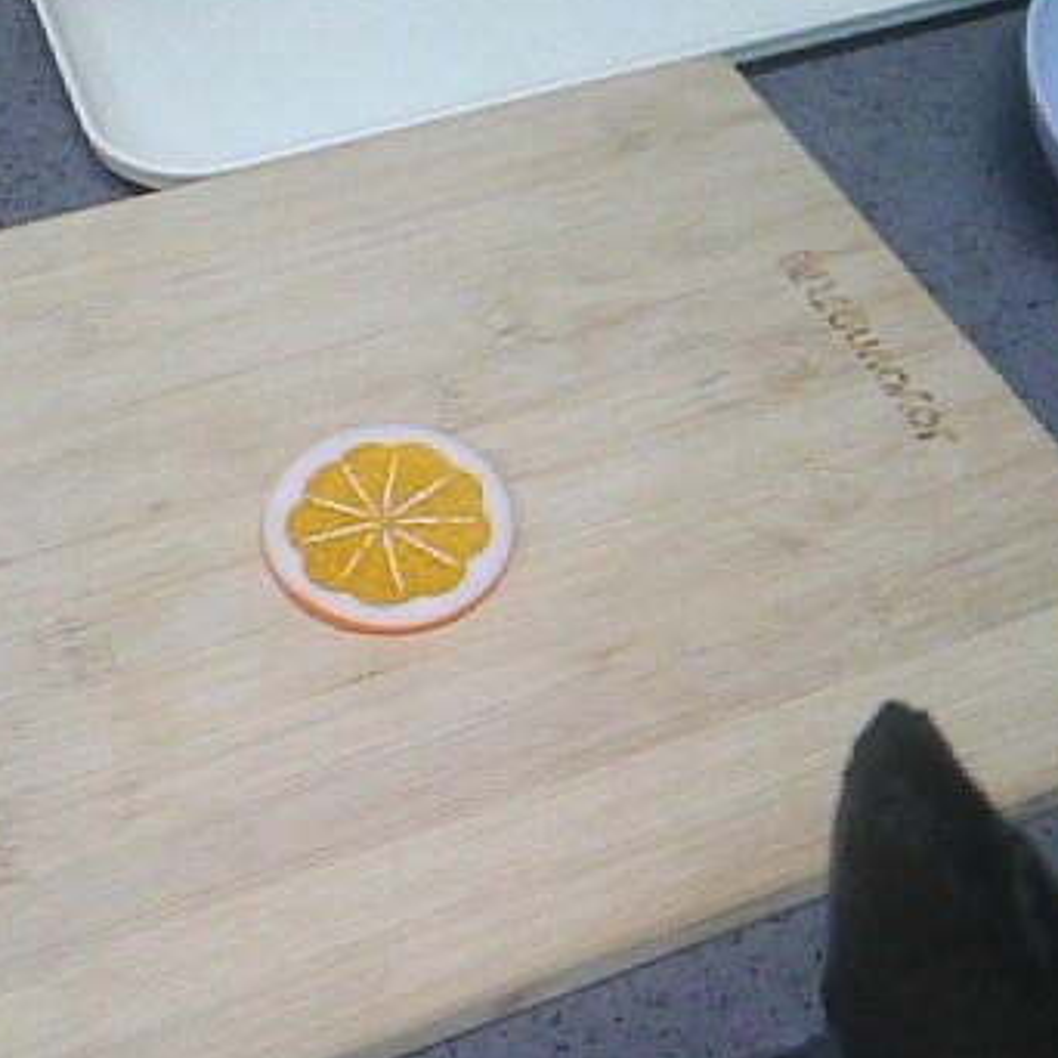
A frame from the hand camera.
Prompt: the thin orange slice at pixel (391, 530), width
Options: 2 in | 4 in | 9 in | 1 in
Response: 2 in

